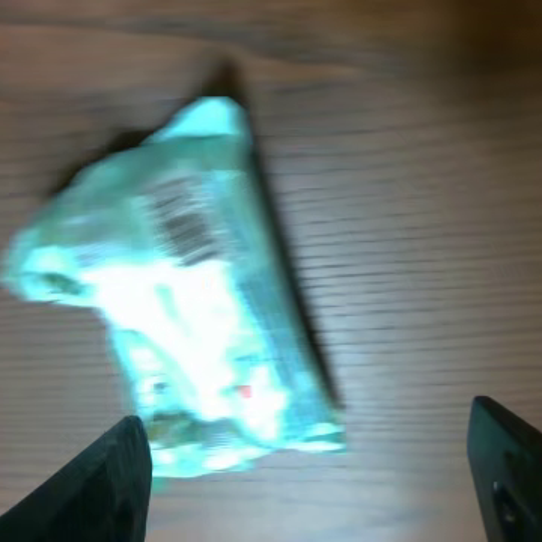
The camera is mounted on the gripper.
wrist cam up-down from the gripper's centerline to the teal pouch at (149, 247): Up by 1 in
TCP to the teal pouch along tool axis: 2 in
